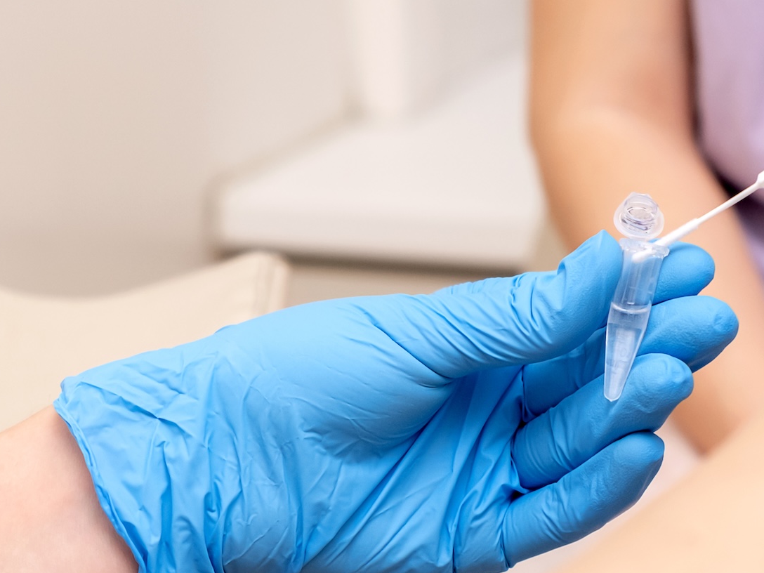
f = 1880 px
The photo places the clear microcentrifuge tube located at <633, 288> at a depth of 44.0 cm.
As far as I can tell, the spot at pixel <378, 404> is 45.7 cm from the camera.
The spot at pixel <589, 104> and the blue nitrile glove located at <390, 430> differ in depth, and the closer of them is the blue nitrile glove located at <390, 430>.
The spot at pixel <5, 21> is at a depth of 67.8 cm.
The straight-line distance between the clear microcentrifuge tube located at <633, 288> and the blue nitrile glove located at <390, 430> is 7.4 cm.
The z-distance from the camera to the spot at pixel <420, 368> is 45.4 cm.
